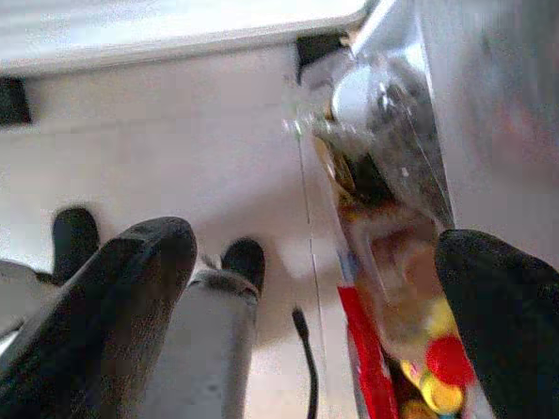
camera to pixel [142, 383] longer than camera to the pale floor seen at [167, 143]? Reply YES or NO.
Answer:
NO
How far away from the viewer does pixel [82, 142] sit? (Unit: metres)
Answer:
About 0.627 metres from the camera.
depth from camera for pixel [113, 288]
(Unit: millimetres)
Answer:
That's 65 millimetres.
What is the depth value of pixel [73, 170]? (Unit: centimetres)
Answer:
63.3 centimetres or so.
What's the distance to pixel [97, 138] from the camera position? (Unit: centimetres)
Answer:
Somewhere near 62.7 centimetres.
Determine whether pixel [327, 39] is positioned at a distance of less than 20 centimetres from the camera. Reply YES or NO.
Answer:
NO
